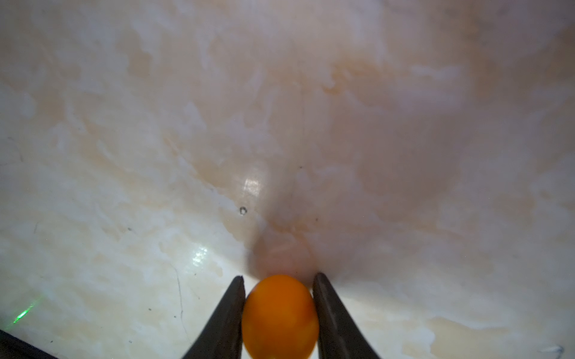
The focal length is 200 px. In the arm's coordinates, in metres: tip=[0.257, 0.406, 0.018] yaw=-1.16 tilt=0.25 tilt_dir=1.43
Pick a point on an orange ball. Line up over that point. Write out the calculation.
Orange ball: at (280, 317)
Spot straight below the gripper: (277, 286)
Gap right in the image ≈ 0.005 m
Gap up in the image ≈ 0.006 m, ignoring height (the point only appears below the landing spot because of the viewpoint)
Image right, in the arm's axes = (cos(yaw), sin(yaw)) = (cos(-1.16), sin(-1.16)) = (0.399, -0.917)
Image up, in the arm's axes = (-sin(yaw), cos(yaw)) = (0.917, 0.399)
Move = gap right * image right + gap up * image up = 0.005 * (0.399, -0.917) + 0.006 * (0.917, 0.399) = (0.007, -0.002) m
New position = tip + move = (0.257, 0.406) + (0.007, -0.002) = (0.264, 0.404) m
Length of the move = sqrt(0.007^2 + (-0.002)^2) = 0.007 m
Already lined up (within 0.02 m)? 0.007 < 0.02, so yes
